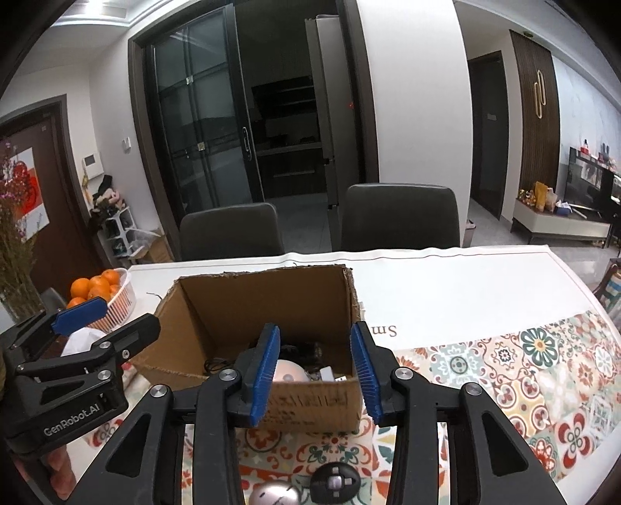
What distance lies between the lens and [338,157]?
1.398 metres

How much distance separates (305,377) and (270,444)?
0.102 meters

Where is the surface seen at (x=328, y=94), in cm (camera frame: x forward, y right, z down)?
(117.3, 8.9, -104.3)

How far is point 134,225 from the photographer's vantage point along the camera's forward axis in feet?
4.952

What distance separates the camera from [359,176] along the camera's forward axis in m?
1.433

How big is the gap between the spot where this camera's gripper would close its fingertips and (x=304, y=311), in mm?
182

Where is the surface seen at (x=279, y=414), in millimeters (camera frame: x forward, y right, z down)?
(197, -33, 140)

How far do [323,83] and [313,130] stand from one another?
178.3cm

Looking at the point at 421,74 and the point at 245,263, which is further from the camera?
the point at 421,74

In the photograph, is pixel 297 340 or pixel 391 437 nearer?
pixel 391 437

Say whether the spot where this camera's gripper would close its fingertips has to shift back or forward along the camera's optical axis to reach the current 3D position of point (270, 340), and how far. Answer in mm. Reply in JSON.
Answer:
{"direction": "back", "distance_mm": 25}

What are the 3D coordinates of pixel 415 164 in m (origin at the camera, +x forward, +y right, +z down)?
(1.155, 0.558, -0.568)

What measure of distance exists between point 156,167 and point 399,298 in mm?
1766

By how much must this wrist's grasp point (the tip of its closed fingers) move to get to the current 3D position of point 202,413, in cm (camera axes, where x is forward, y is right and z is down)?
(-7.1, -3.6, 0.9)

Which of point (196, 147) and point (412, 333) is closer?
point (412, 333)

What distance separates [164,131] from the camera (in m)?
1.226

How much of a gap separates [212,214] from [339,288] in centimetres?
55.5

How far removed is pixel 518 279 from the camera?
1.309 feet

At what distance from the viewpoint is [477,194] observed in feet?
8.951

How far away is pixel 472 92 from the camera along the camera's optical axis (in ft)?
6.903

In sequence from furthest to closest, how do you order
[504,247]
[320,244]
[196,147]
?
[320,244]
[196,147]
[504,247]

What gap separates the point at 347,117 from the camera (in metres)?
1.233

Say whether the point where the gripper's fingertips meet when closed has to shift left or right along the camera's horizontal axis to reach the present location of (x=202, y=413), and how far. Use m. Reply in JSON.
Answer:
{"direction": "left", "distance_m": 0.036}

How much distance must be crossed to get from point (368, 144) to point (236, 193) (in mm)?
898

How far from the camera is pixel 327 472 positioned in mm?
180

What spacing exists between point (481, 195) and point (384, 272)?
3212mm

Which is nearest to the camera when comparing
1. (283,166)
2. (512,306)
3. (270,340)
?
(270,340)
